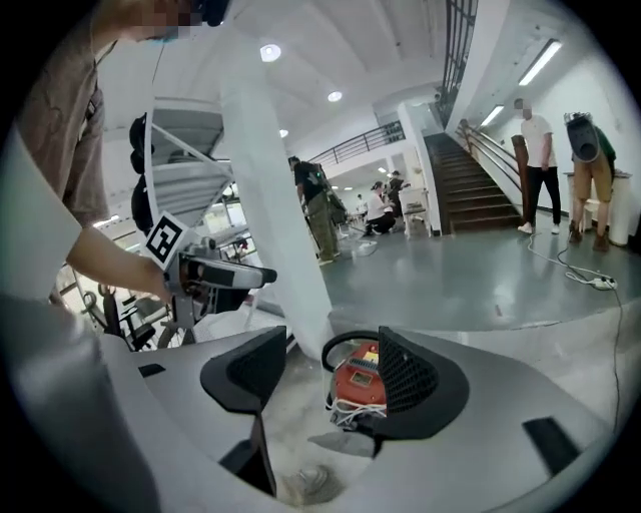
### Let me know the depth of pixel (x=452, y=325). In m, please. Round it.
0.58 m

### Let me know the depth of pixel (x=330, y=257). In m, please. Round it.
2.11 m

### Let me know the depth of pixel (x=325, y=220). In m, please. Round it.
1.99 m

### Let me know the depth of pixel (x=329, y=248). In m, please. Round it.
2.08 m

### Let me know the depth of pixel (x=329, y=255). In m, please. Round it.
2.10 m

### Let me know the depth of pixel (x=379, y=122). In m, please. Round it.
4.55 m

